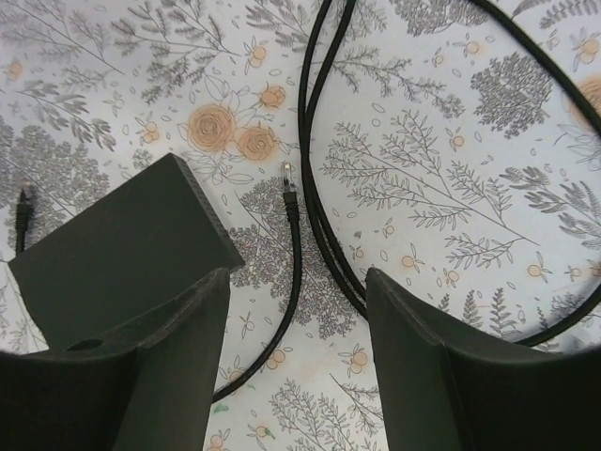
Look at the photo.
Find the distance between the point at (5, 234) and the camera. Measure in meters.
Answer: Approximately 0.315 meters.
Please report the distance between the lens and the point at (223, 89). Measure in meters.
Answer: Close to 0.297 meters.
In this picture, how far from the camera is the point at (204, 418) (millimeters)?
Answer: The point at (204, 418) sits about 110 millimeters away.
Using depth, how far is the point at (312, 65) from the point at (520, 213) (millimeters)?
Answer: Best guess: 192 millimeters.
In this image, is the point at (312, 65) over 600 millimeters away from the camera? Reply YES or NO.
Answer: NO
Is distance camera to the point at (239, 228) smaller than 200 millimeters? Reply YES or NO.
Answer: NO
